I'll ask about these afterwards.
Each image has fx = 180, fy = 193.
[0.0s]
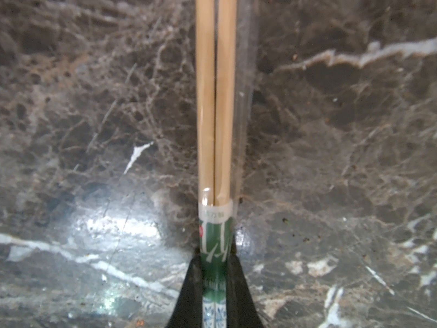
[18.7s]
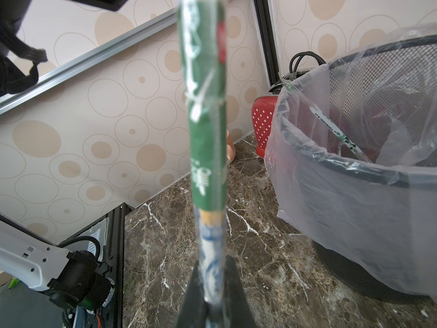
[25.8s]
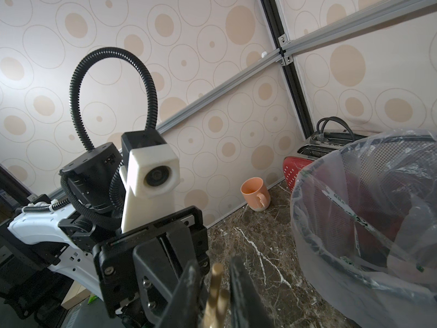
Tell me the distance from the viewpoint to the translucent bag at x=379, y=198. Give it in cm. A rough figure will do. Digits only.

34

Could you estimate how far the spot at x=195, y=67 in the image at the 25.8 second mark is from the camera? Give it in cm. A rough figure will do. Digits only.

62

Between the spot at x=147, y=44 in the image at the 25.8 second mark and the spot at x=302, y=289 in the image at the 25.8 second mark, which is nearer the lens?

spot at x=302, y=289 in the image at the 25.8 second mark

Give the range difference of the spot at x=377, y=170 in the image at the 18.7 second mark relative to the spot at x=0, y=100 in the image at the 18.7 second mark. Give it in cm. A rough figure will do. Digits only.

-30

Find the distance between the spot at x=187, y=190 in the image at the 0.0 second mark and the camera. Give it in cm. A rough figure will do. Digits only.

8

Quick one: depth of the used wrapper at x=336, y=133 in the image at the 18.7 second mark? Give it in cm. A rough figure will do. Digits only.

25

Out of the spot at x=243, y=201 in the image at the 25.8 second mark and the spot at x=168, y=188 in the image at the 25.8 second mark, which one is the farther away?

spot at x=243, y=201 in the image at the 25.8 second mark

